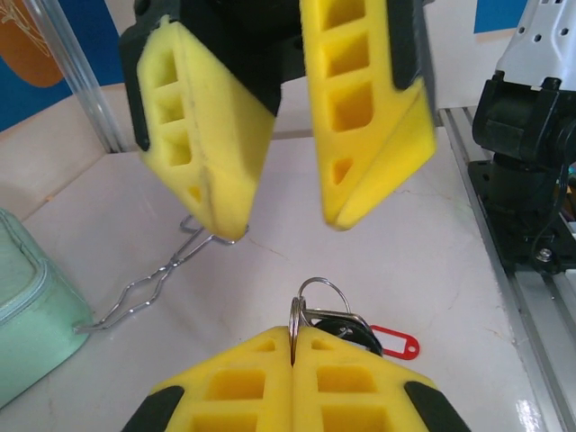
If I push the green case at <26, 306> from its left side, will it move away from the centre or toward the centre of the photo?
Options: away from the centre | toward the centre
toward the centre
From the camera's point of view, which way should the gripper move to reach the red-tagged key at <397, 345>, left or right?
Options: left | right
right
